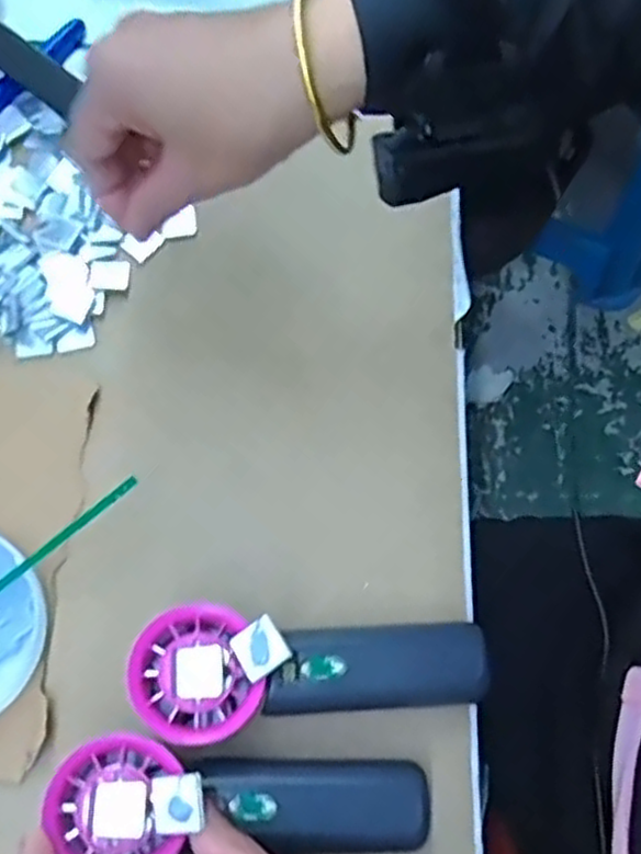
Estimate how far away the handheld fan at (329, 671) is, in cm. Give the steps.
Endpoints: (127, 690), (481, 632)
Physical size ≈ 16.1 cm
Size in pixels = √((481 − 127)² + (690 − 632)²) = 359 px
Focal length ≈ 790 px
Distance = focal length × physical size / size in pixels = 790 × 16.1 / 359 = 35.4 cm
